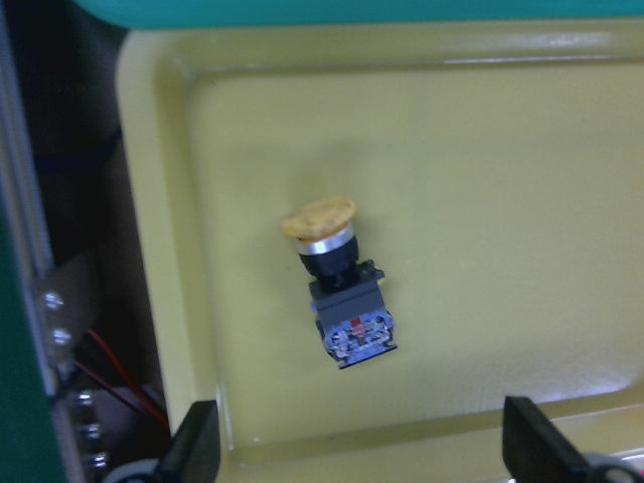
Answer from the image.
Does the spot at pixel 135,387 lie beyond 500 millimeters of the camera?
nope
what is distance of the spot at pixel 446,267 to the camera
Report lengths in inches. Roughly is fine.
10 inches
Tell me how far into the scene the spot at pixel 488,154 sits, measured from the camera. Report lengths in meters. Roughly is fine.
0.25 meters
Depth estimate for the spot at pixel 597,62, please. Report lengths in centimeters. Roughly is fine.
25 centimeters
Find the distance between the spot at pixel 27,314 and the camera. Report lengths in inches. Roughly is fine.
7 inches
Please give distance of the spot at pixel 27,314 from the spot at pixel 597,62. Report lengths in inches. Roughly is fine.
12 inches
